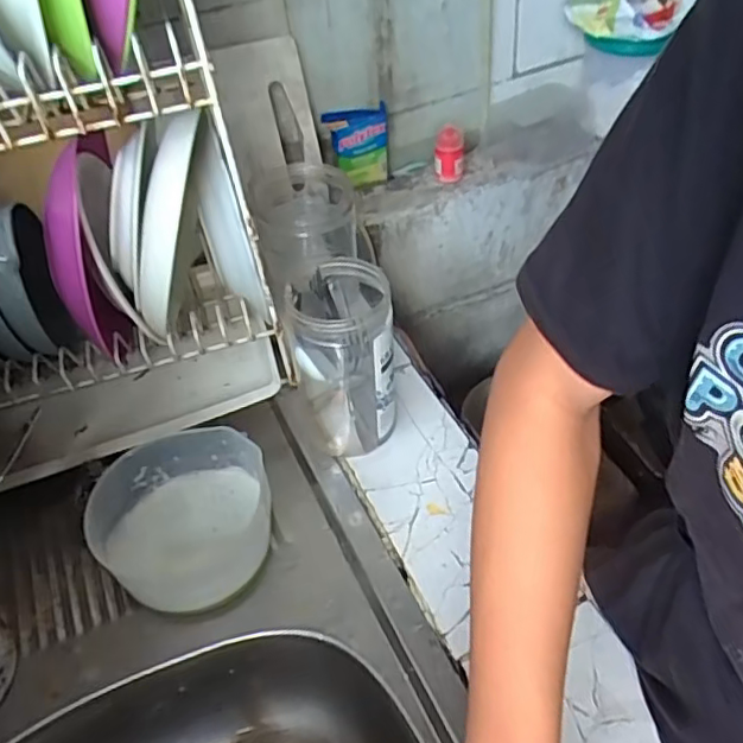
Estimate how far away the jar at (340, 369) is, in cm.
63.7
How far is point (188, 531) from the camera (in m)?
0.566
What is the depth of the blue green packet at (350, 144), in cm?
100.8
